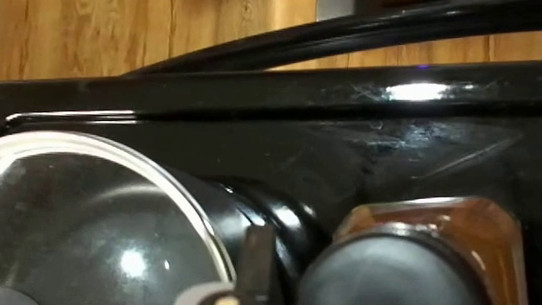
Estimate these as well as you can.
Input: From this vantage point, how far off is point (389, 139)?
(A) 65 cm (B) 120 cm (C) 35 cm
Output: (C)
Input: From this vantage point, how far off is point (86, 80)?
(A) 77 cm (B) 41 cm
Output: (B)
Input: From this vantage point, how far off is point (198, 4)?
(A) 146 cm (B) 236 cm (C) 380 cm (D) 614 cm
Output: (A)
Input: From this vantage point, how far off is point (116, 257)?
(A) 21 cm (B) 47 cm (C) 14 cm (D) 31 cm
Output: (D)
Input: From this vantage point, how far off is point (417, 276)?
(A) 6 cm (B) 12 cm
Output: (B)
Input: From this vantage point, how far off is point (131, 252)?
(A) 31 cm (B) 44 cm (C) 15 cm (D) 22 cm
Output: (A)
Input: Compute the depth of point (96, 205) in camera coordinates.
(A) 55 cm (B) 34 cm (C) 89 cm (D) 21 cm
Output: (B)
